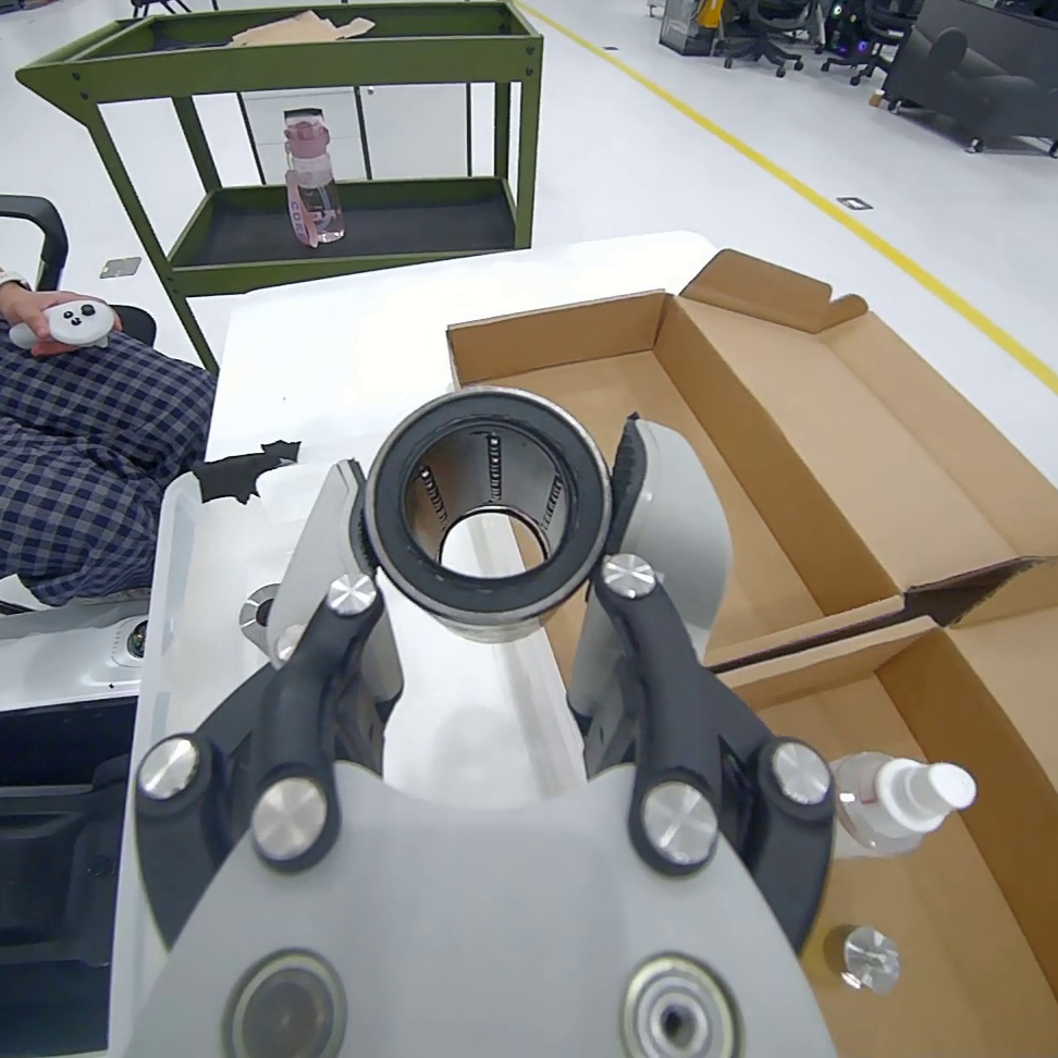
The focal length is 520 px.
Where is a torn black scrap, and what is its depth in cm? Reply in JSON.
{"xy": [233, 477], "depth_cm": 32.3}
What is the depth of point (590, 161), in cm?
226.3
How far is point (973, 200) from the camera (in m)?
2.04
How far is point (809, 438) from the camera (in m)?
0.37
